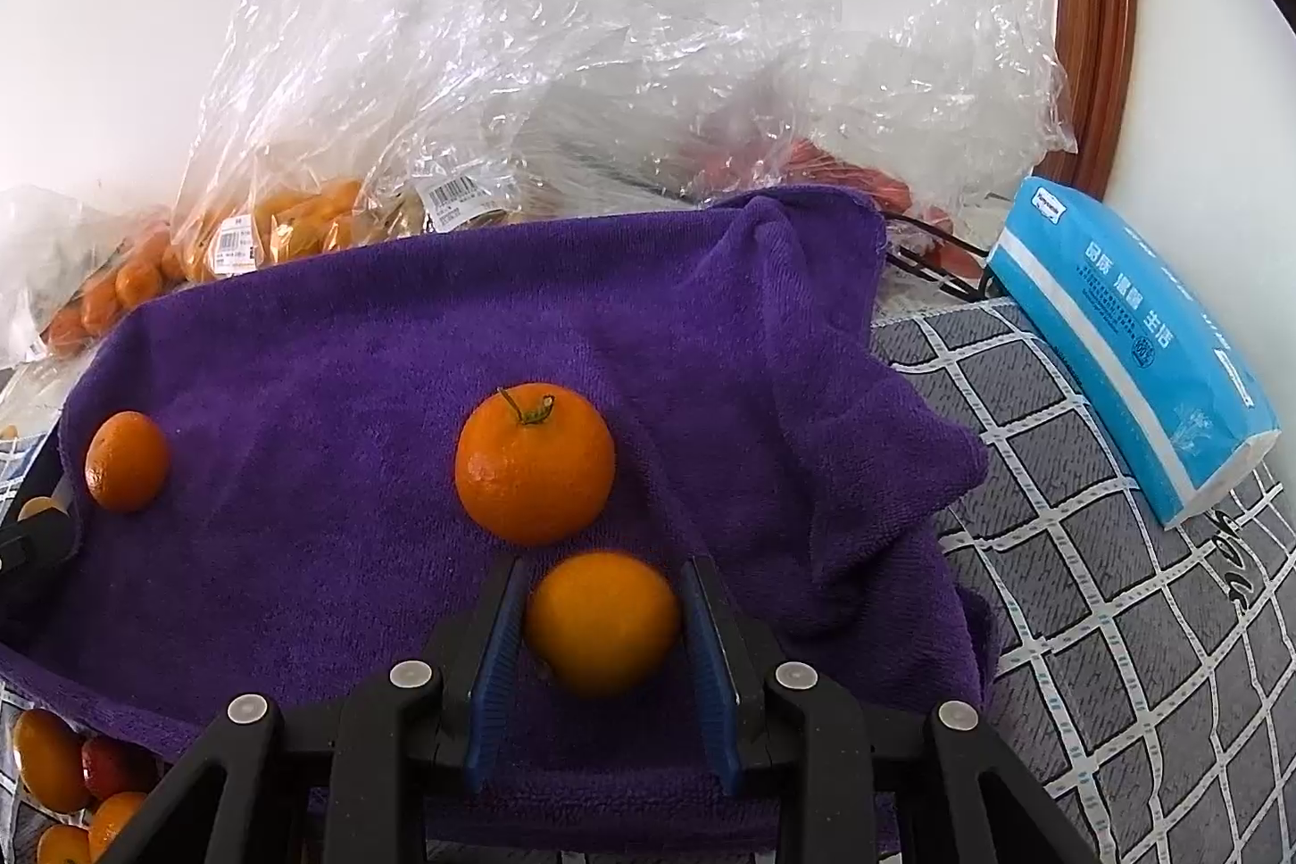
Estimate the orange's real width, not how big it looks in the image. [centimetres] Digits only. 2.9
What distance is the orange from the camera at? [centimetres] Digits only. 9.9
